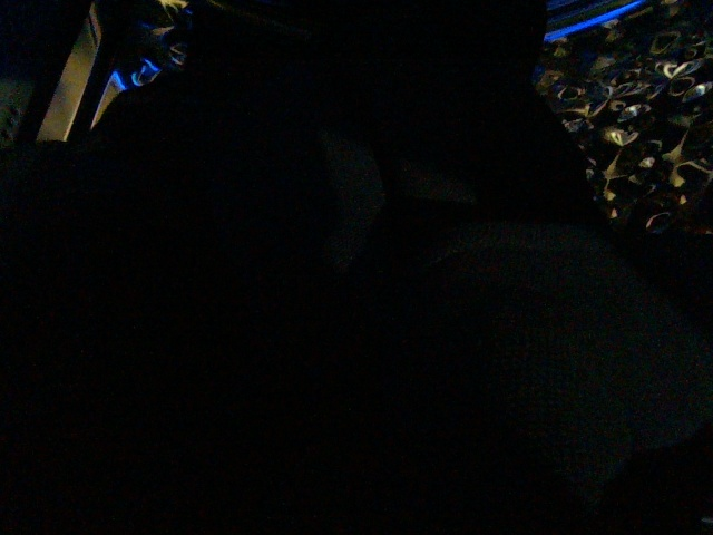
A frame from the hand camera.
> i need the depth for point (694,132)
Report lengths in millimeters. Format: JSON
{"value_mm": 307}
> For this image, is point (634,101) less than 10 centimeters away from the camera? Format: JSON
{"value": false}
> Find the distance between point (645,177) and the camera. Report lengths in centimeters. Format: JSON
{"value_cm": 31.9}
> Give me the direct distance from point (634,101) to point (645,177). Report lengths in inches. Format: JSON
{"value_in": 2.3}
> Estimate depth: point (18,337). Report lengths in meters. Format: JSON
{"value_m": 0.057}
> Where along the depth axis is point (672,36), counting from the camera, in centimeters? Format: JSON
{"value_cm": 32.6}
